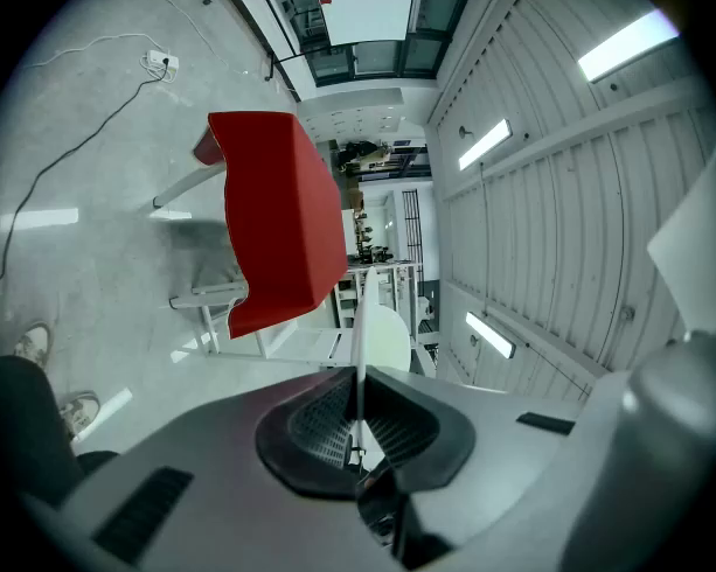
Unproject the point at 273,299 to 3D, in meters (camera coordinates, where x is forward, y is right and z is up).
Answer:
(0.467, -0.236, -0.038)

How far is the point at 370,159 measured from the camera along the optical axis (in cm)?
355.5

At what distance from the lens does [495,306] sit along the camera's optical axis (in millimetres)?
2104

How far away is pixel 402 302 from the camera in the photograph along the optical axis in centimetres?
377.7

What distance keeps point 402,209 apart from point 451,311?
10.782 ft

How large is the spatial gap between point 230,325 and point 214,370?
64.6 centimetres

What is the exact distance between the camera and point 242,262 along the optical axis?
458 mm

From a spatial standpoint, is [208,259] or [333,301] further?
[333,301]

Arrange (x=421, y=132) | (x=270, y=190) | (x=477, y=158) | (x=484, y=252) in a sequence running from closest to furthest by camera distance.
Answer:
(x=270, y=190), (x=477, y=158), (x=484, y=252), (x=421, y=132)

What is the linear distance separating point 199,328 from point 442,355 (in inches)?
188.64

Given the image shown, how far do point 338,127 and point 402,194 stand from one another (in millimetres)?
3052

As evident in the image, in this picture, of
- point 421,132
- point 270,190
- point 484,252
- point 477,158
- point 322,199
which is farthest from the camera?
point 421,132

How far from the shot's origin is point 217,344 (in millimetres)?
763

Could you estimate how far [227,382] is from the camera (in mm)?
816

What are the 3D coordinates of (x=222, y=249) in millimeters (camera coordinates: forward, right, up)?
(915, -833, 224)

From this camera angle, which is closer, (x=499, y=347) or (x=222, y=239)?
(x=222, y=239)

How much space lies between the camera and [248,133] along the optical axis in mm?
350

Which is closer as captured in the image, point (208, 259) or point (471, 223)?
point (208, 259)

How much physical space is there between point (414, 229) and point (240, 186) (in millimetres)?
5448

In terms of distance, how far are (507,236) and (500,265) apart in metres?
0.42

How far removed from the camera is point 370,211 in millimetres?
5528

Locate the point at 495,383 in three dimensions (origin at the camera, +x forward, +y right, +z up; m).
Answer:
(2.170, 2.167, -1.545)

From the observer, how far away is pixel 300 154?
39.6 centimetres
